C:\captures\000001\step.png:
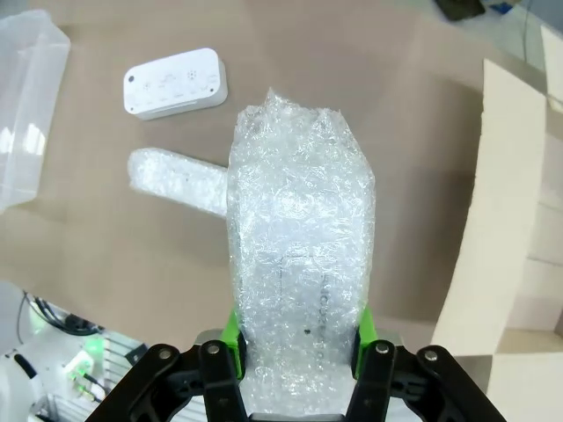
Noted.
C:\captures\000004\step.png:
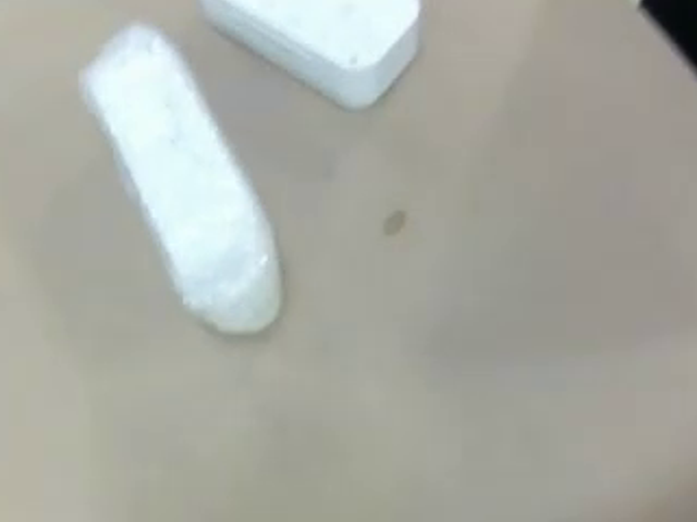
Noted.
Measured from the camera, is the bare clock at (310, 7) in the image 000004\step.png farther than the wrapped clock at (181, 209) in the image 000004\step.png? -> Yes
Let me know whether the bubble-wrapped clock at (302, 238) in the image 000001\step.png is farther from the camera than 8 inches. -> No
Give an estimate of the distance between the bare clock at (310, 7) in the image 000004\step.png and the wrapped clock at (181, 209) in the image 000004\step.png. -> 6.3 inches
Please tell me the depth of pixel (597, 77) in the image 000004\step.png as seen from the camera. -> 19.5 inches
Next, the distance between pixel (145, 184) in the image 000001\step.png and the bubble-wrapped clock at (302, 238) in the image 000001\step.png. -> 11.7 inches
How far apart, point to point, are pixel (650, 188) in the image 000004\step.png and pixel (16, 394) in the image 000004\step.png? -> 15.9 inches
